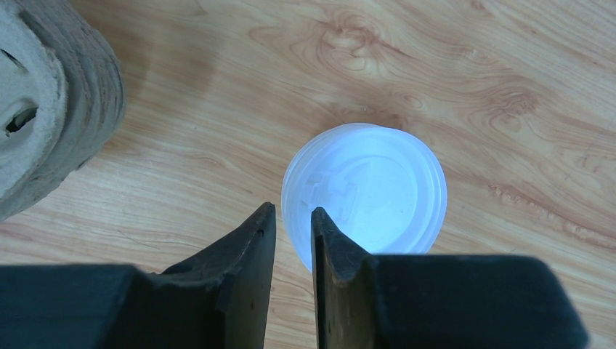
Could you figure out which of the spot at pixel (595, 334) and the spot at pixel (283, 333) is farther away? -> spot at pixel (595, 334)
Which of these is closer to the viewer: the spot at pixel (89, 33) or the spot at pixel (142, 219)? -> spot at pixel (89, 33)
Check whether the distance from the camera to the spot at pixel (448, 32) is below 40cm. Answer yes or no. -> yes
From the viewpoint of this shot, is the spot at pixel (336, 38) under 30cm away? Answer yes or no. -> yes
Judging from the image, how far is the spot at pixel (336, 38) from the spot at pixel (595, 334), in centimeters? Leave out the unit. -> 34.3
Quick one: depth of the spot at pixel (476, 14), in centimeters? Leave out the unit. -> 18.8
